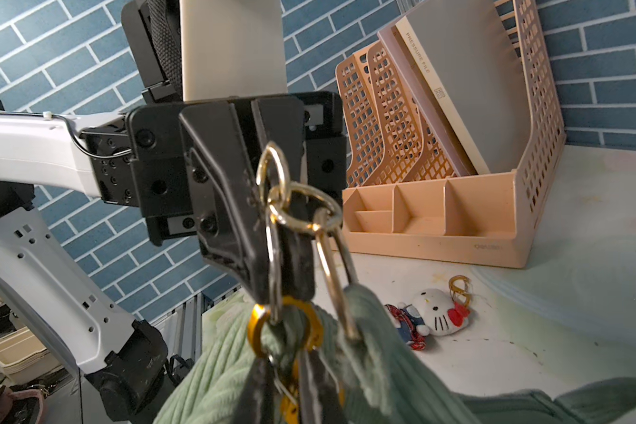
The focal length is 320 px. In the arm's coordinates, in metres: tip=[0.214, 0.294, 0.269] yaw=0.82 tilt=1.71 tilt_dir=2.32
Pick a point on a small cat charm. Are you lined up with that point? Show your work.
Small cat charm: pixel (436, 315)
Going straight down, the gripper lands at: (280, 365)
Gap right in the image ≈ 0.084 m
Gap up in the image ≈ 0.226 m
Image right, in the arm's axes = (cos(yaw), sin(yaw)) = (cos(0.82), sin(0.82)) = (0.682, 0.731)
Image up, in the arm's axes = (-sin(yaw), cos(yaw)) = (-0.731, 0.682)
Move = gap right · image right + gap up · image up = 0.084 · (0.682, 0.731) + 0.226 · (-0.731, 0.682) = (-0.108, 0.216) m
Target = tip + move = (0.214, 0.294) + (-0.108, 0.216) = (0.106, 0.510) m
Length of the move = √((-0.108)² + 0.216²) = 0.241 m
Lined up (within 0.02 m)? 0.241 ≥ 0.02, so no
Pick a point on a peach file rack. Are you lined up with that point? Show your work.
Peach file rack: pixel (460, 203)
Going straight down, the gripper lands at: (280, 365)
Gap right in the image ≈ 0.187 m
Gap up in the image ≈ 0.344 m
Image right, in the arm's axes = (cos(yaw), sin(yaw)) = (cos(0.82), sin(0.82)) = (0.682, 0.731)
Image up, in the arm's axes = (-sin(yaw), cos(yaw)) = (-0.731, 0.682)
Move = gap right · image right + gap up · image up = 0.187 · (0.682, 0.731) + 0.344 · (-0.731, 0.682) = (-0.124, 0.371) m
Target = tip + move = (0.214, 0.294) + (-0.124, 0.371) = (0.090, 0.665) m
Length of the move = √((-0.124)² + 0.371²) = 0.391 m
Lined up (within 0.02 m)? 0.391 ≥ 0.02, so no
